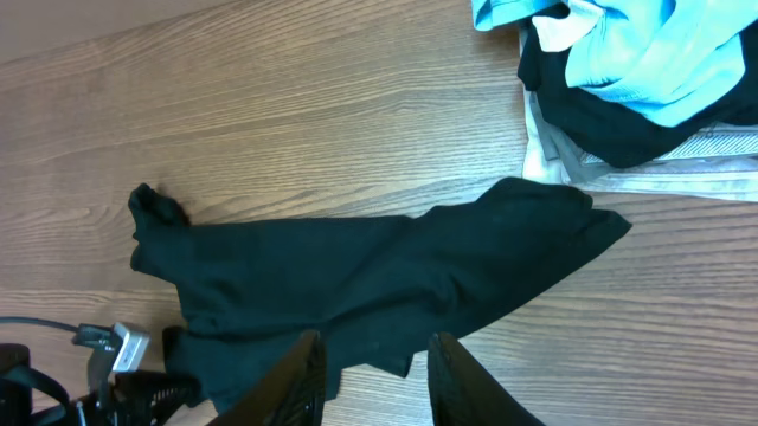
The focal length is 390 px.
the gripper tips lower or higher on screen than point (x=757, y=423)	Higher.
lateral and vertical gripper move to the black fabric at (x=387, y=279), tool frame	Right 0.011 meters / down 0.162 meters.
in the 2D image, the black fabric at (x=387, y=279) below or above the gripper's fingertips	Above.
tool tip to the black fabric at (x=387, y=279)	0.312 meters.
